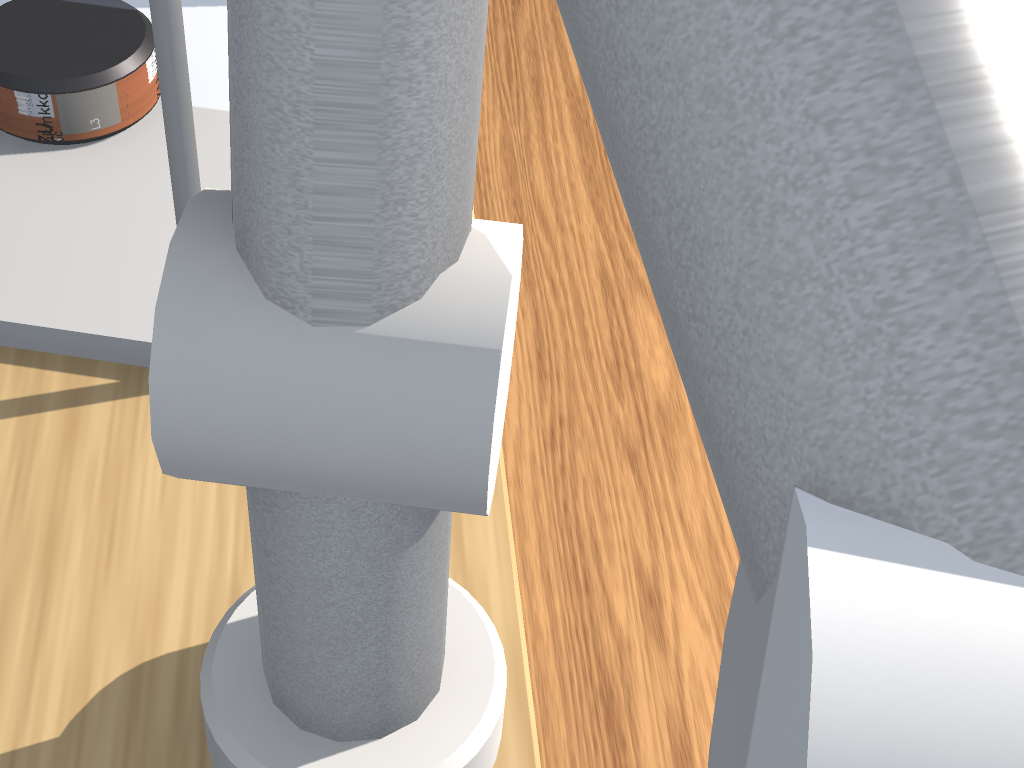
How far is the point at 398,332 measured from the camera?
33.6 cm

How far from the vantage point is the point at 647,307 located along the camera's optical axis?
5.489ft

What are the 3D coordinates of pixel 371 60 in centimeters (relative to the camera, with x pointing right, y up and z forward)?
(-2.9, 6.6, 30.2)

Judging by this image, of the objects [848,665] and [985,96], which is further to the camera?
[985,96]

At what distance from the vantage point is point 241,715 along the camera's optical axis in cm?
45.1

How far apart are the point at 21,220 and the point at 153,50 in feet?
0.35

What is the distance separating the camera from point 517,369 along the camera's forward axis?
1.59 m

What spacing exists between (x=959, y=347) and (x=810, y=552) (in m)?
0.03

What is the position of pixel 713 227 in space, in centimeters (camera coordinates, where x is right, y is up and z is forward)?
(2.3, 1.8, 16.8)

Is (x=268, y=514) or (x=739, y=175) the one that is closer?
(x=739, y=175)

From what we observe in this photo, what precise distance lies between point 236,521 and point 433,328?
0.781 feet

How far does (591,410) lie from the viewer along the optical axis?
1.55 m

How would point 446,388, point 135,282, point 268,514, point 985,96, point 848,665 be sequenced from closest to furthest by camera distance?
point 848,665, point 985,96, point 446,388, point 268,514, point 135,282

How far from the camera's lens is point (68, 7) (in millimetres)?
701

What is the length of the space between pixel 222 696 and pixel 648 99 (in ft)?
1.07

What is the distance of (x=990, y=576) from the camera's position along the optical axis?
14.9 centimetres

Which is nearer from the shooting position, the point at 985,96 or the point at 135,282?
the point at 985,96

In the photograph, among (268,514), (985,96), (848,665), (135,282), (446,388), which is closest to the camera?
(848,665)

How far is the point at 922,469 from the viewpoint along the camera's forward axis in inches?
6.02

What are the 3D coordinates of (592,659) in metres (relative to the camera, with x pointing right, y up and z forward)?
(0.072, -0.246, 1.330)

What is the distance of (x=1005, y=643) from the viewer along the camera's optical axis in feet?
0.47

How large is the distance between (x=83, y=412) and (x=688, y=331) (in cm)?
45.1
